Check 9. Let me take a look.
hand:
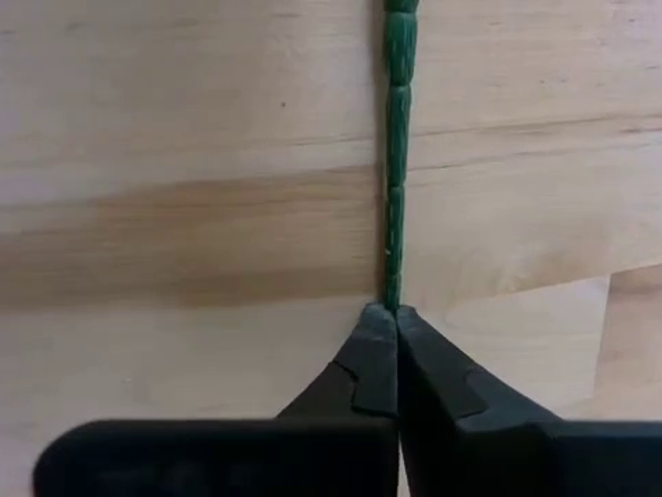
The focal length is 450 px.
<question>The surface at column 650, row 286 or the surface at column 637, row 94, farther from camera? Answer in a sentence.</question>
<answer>Of the surface at column 650, row 286 and the surface at column 637, row 94, the more distant from the viewpoint is the surface at column 650, row 286.</answer>
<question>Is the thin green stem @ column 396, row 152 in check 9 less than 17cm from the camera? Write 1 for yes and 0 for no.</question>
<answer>1</answer>
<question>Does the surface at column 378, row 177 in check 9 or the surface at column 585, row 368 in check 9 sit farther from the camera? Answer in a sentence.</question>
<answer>Of the surface at column 378, row 177 in check 9 and the surface at column 585, row 368 in check 9, the more distant from the viewpoint is the surface at column 585, row 368 in check 9.</answer>
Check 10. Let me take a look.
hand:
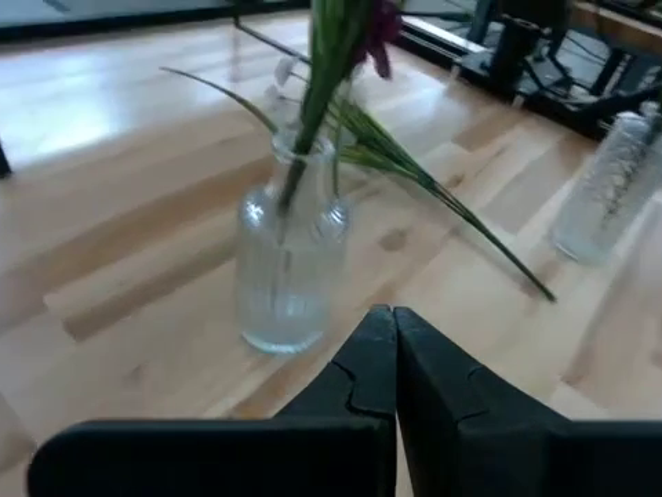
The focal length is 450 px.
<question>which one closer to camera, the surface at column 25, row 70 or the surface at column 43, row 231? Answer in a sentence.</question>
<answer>In the depth comparison of the surface at column 25, row 70 and the surface at column 43, row 231, the closer one is the surface at column 43, row 231.</answer>
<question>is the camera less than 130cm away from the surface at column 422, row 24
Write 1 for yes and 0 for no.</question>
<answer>1</answer>
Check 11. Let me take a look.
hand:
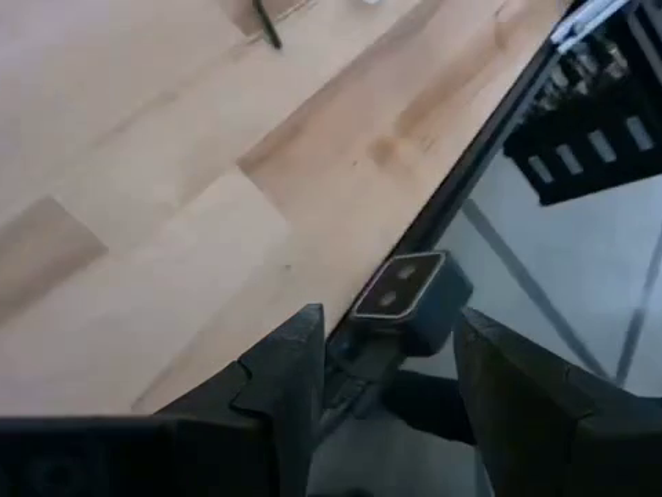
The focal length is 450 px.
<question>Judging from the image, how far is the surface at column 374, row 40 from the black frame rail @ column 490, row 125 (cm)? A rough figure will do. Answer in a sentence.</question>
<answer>A string stretched from the surface at column 374, row 40 to the black frame rail @ column 490, row 125 would measure 11cm.</answer>
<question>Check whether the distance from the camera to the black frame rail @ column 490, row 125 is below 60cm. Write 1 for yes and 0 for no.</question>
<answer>1</answer>
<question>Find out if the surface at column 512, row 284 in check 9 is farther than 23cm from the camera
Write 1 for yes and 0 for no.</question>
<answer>0</answer>
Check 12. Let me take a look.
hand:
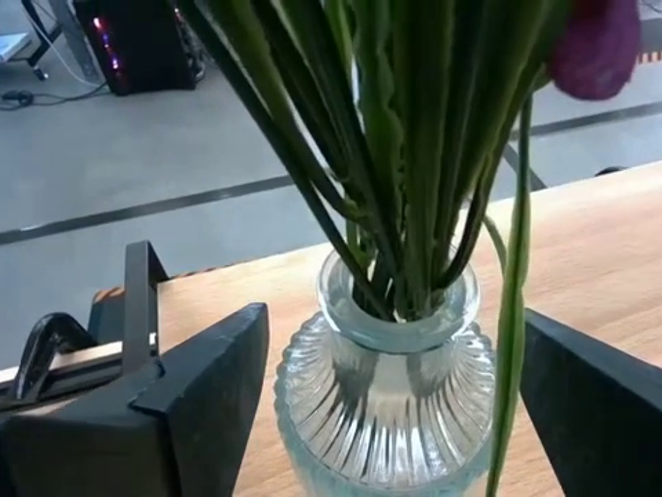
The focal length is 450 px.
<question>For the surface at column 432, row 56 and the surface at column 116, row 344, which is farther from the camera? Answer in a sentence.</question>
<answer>Checking the surface at column 432, row 56 against the surface at column 116, row 344, the farther from the camera turns out to be the surface at column 116, row 344.</answer>
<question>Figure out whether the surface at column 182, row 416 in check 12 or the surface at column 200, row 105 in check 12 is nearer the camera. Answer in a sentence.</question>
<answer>Weighing the surface at column 200, row 105 in check 12 against the surface at column 182, row 416 in check 12 for camera distance, the nearer is the surface at column 182, row 416 in check 12.</answer>
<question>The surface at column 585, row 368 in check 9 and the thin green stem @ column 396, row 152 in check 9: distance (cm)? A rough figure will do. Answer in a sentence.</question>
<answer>From the surface at column 585, row 368 in check 9 to the thin green stem @ column 396, row 152 in check 9 it is 9cm.</answer>
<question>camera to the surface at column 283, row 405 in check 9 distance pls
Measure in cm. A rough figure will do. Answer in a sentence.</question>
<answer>Seen from the camera, the surface at column 283, row 405 in check 9 lies at a depth of 11cm.</answer>
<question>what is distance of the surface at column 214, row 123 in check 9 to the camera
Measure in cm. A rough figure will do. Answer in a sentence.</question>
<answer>The distance from the camera to the surface at column 214, row 123 in check 9 is 8cm.</answer>
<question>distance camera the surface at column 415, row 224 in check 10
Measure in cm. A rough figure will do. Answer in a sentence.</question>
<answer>The depth of the surface at column 415, row 224 in check 10 is 39cm.</answer>
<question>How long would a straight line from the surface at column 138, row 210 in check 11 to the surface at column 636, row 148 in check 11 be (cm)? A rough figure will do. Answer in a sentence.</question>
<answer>The 3D distance between the surface at column 138, row 210 in check 11 and the surface at column 636, row 148 in check 11 comes to 54cm.</answer>
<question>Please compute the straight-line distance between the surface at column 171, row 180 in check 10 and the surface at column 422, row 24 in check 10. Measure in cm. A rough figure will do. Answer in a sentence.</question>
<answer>The real-world distance between the surface at column 171, row 180 in check 10 and the surface at column 422, row 24 in check 10 is approximately 63cm.</answer>
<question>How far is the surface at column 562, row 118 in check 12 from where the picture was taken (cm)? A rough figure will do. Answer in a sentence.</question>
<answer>In camera coordinates, the surface at column 562, row 118 in check 12 has a depth of 211cm.</answer>
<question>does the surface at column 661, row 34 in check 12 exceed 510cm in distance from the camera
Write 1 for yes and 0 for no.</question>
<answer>0</answer>
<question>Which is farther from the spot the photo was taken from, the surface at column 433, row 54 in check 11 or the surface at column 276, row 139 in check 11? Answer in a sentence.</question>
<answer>Between the surface at column 433, row 54 in check 11 and the surface at column 276, row 139 in check 11, the object deeper in the scene is the surface at column 433, row 54 in check 11.</answer>
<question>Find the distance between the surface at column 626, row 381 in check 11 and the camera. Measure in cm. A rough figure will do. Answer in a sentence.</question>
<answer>From the look of it, the surface at column 626, row 381 in check 11 is 179cm from the camera.</answer>
